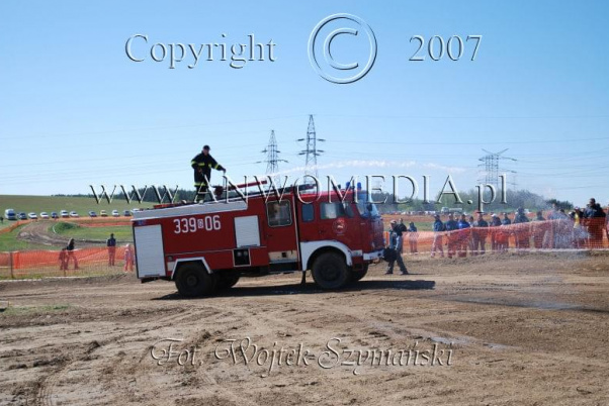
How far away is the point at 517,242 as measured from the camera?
22.7 metres

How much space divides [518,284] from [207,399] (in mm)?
10630

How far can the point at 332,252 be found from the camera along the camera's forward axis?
668 inches

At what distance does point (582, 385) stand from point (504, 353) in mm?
1560

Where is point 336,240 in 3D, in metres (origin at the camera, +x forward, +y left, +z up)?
(16.78, -0.83, -0.99)

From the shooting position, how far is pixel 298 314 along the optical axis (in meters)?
13.2

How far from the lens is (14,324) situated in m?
13.4

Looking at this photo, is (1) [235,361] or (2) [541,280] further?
(2) [541,280]

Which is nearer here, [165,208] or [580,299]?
[580,299]

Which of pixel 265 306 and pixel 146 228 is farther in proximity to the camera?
pixel 146 228

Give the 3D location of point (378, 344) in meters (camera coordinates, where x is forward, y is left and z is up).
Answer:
(9.58, -1.10, -2.11)

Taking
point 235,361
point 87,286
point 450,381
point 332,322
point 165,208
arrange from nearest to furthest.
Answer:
point 450,381 → point 235,361 → point 332,322 → point 165,208 → point 87,286

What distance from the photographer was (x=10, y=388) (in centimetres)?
815

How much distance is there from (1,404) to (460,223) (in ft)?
65.1

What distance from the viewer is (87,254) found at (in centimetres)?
3036

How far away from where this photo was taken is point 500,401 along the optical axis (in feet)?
21.7

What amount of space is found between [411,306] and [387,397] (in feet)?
20.3

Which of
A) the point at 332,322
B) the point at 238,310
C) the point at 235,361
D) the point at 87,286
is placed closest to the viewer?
the point at 235,361

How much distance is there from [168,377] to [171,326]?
416cm

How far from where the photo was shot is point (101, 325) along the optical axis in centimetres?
1287

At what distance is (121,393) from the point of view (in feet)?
25.2

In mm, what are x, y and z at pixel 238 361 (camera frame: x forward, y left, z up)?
(9087, 933, -2231)

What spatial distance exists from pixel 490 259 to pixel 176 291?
10514mm
